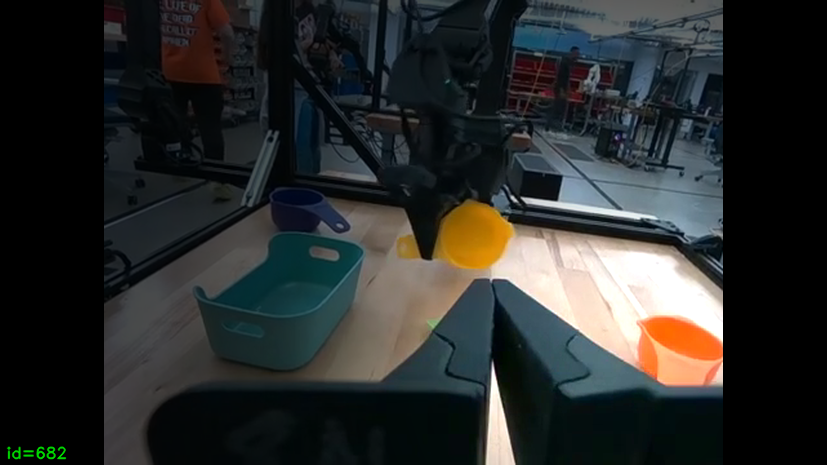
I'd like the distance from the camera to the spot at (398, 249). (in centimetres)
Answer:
57
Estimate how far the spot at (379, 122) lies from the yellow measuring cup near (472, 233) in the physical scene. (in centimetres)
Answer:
159
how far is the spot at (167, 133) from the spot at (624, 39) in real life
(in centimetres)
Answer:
503
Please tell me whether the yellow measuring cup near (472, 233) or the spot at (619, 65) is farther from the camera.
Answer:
spot at (619, 65)
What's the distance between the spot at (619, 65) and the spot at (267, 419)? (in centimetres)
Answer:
546
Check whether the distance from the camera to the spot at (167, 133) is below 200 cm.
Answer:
yes
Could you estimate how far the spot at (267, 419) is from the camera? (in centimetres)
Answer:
3
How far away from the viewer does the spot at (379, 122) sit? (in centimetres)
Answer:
198
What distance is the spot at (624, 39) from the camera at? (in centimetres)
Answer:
448
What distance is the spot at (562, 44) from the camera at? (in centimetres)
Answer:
462
